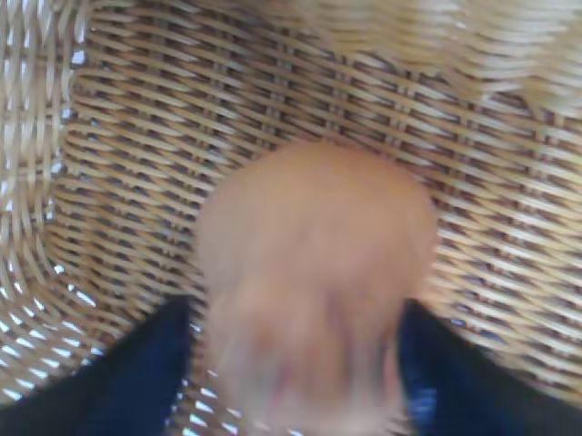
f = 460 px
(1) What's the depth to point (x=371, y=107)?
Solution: Somewhere near 16 centimeters.
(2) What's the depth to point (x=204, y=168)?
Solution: Somewhere near 17 centimeters.
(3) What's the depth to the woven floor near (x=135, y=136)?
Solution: Somewhere near 18 centimeters.
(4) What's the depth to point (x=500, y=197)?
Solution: Somewhere near 16 centimeters.
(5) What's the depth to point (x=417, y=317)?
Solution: Somewhere near 11 centimeters.
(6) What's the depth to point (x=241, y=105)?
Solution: Somewhere near 17 centimeters.
